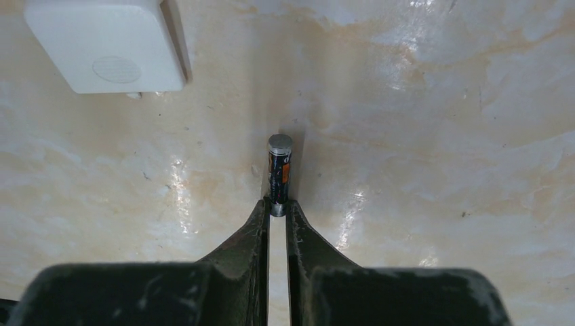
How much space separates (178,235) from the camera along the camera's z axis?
0.175m

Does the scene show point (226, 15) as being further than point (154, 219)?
No

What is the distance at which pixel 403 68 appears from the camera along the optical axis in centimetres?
10.4

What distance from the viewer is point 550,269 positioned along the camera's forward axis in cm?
16.1

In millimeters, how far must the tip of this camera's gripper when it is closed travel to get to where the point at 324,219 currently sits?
25

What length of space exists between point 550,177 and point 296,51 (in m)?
0.121

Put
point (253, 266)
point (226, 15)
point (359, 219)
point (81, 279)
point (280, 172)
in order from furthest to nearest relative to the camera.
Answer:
1. point (359, 219)
2. point (280, 172)
3. point (226, 15)
4. point (253, 266)
5. point (81, 279)

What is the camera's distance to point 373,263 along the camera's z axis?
173 millimetres

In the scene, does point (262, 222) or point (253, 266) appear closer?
point (253, 266)

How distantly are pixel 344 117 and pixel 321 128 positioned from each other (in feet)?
0.034

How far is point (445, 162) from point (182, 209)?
133 millimetres

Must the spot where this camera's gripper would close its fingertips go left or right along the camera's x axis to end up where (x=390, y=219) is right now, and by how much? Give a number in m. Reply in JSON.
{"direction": "right", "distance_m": 0.057}

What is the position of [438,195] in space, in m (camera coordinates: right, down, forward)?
(0.071, 0.014, 0.137)

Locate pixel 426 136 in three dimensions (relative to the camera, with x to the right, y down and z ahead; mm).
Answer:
(56, -12, 119)

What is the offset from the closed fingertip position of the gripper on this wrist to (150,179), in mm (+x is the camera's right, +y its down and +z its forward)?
(-66, -13, 1)

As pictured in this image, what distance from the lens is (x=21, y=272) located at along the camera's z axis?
0.738 feet

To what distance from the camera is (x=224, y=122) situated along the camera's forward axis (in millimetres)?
125

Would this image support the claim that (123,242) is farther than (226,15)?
Yes

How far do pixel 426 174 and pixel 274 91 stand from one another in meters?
0.076

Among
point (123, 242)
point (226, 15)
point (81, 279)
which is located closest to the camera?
point (81, 279)

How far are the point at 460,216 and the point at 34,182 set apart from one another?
22.6 centimetres

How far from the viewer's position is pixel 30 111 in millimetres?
131

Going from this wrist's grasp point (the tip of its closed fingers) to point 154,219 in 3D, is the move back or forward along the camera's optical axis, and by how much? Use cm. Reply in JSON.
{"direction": "forward", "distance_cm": 2.0}

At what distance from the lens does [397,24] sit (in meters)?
0.095

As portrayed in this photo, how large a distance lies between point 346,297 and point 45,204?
205 mm

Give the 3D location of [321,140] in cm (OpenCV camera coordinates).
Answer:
(1.4, -1.0, 12.5)

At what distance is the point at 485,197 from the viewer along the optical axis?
0.135 metres
